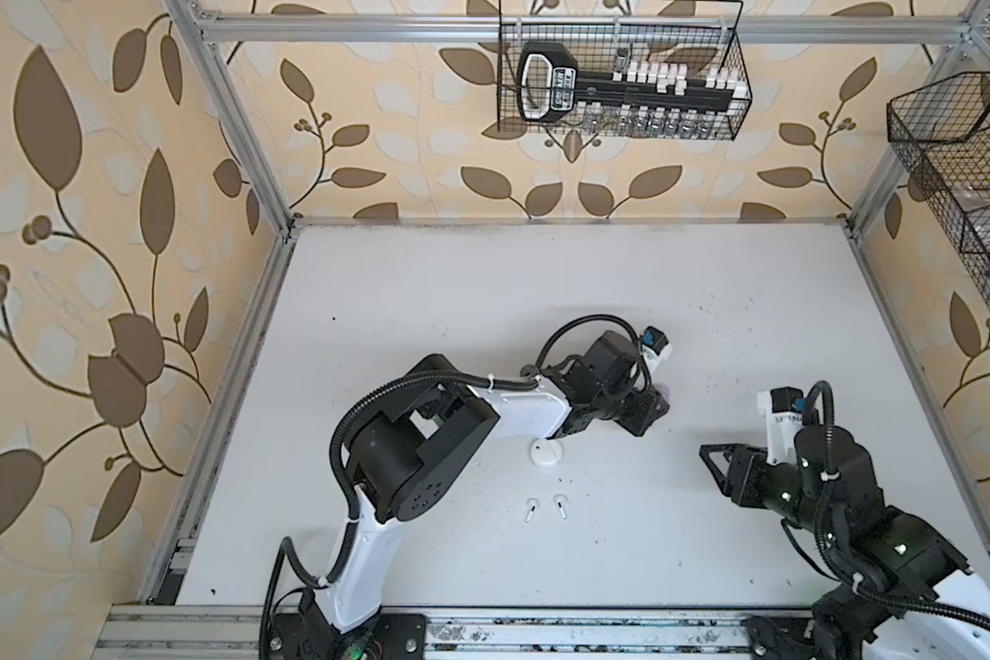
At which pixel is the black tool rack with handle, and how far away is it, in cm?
(551, 84), 84.7 cm
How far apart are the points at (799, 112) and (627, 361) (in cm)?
61.0
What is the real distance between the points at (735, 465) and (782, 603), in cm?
23.5
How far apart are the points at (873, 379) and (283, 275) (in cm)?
106.8
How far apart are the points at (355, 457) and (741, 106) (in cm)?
68.1
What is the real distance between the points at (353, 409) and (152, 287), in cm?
56.0
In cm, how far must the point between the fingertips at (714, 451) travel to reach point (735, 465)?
8.7
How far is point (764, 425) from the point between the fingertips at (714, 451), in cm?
10.3
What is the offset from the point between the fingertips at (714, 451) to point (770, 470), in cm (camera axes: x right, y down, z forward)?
3.4, -0.7, -10.3
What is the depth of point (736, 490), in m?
0.696
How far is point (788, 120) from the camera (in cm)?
108.8
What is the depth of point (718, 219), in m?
1.252
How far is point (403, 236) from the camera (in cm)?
121.7
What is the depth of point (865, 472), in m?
0.588
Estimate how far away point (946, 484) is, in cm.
88.6
